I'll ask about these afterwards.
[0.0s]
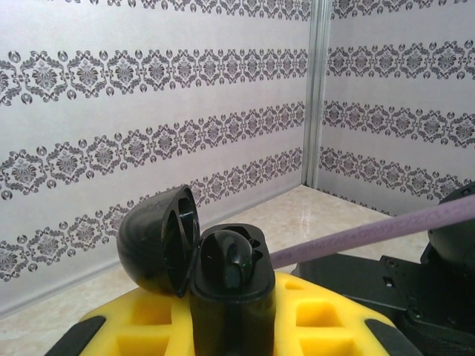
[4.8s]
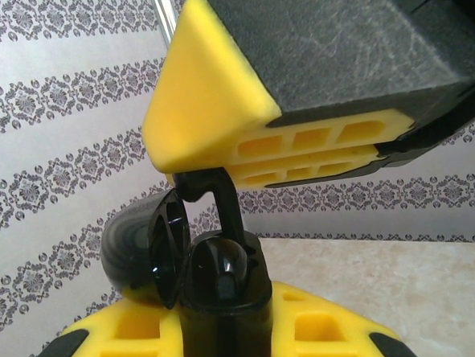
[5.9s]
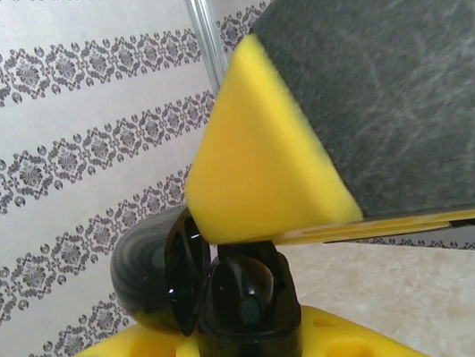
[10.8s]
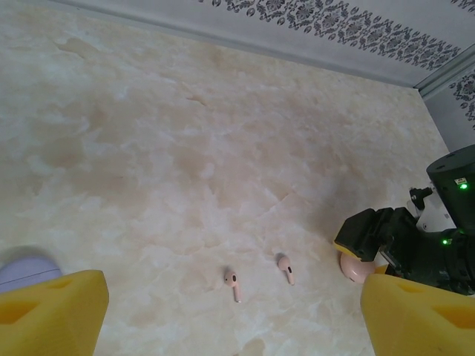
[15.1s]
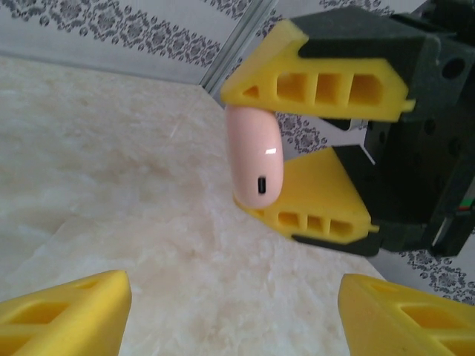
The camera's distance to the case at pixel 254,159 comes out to 11 centimeters.
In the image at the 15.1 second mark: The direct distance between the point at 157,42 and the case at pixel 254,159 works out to 56 centimeters.
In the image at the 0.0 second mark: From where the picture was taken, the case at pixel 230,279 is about 6 centimeters away.
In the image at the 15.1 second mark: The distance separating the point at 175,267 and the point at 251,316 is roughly 10 centimeters.
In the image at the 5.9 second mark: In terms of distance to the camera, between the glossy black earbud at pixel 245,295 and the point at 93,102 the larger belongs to the point at 93,102.
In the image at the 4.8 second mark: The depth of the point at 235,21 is 6 centimeters.
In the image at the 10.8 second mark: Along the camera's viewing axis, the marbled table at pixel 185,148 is 36 centimeters out.
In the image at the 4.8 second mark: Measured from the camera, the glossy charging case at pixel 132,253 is 6 centimeters away.
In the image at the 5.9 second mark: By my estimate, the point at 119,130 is 64 centimeters from the camera.
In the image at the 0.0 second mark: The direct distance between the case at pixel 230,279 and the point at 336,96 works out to 81 centimeters.
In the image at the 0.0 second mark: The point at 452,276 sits 16 centimeters from the camera.
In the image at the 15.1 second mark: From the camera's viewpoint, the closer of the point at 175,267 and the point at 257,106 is the point at 257,106.
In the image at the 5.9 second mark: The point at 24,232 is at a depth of 51 centimeters.
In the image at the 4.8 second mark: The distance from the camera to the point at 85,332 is 6 centimeters.
